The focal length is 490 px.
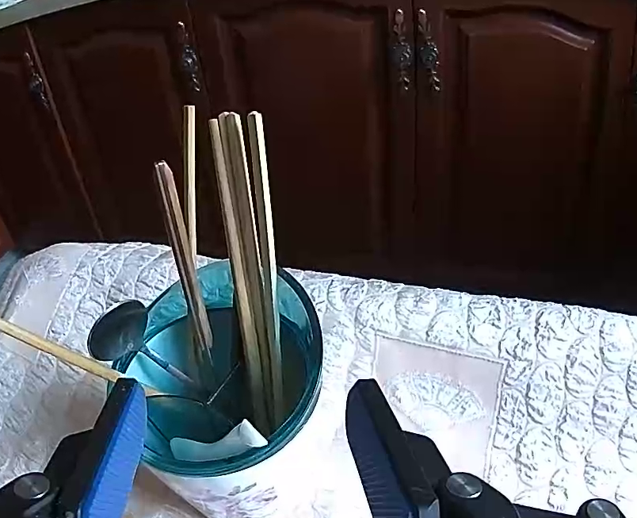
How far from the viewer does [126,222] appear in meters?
1.17

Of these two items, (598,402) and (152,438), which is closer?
(152,438)

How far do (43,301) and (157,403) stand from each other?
0.23 meters

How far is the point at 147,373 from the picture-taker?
0.876 feet

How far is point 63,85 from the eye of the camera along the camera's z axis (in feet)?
3.04

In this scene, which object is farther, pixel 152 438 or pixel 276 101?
pixel 276 101

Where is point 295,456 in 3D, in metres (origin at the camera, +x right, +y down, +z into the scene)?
(-0.009, 0.101, 0.236)

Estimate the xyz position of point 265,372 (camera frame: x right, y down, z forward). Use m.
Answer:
(-0.030, 0.066, 0.280)

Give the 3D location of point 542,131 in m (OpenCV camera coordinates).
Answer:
(0.411, -0.227, 0.799)

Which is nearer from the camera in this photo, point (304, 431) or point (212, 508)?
point (304, 431)

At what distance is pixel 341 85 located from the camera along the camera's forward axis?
2.739 feet

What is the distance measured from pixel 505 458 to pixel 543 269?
77.7 centimetres

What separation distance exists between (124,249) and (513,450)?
0.38 meters

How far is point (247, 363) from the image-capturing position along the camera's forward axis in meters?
0.28

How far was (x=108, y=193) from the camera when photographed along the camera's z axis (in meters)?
1.11

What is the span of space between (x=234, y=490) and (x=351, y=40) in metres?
0.74

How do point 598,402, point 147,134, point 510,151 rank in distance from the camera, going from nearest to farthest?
point 598,402
point 510,151
point 147,134

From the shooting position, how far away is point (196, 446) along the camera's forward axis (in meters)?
0.24

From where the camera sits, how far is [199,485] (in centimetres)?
21.3

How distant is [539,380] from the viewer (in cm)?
32.7

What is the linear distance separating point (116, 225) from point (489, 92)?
93.3 cm

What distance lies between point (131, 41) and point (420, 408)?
849 millimetres

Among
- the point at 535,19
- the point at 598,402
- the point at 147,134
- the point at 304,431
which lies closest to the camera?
the point at 304,431
